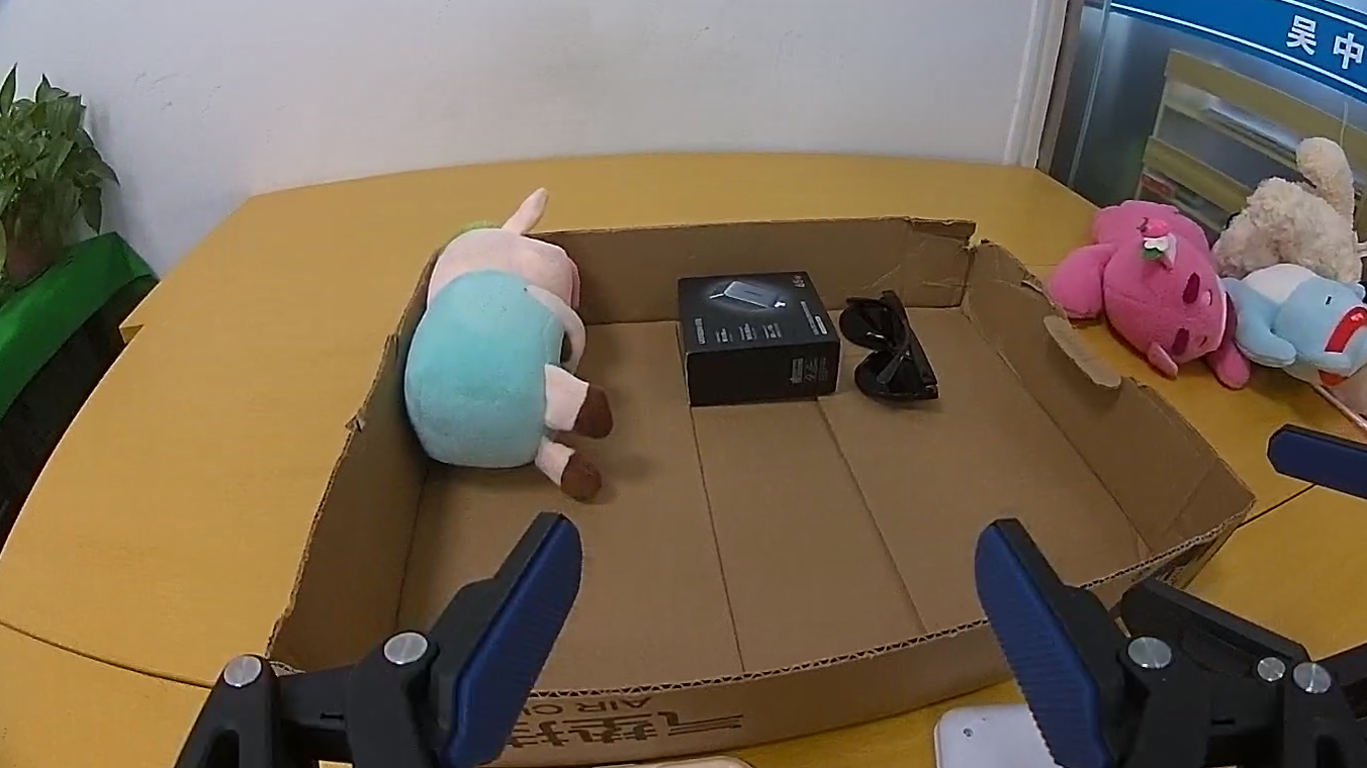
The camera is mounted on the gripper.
Based on the image, is the black carton near (x=758, y=340) less than 0.2m across?
Answer: yep
The black carton near (x=758, y=340) is the target. Which way does the shallow cardboard box near (x=1076, y=449) have to move in the image to reach it, right or left?
Answer: left
From the camera's view, to reach the black carton near (x=758, y=340), which way must the teal-and-pink plush pig travel horizontally?
Answer: right
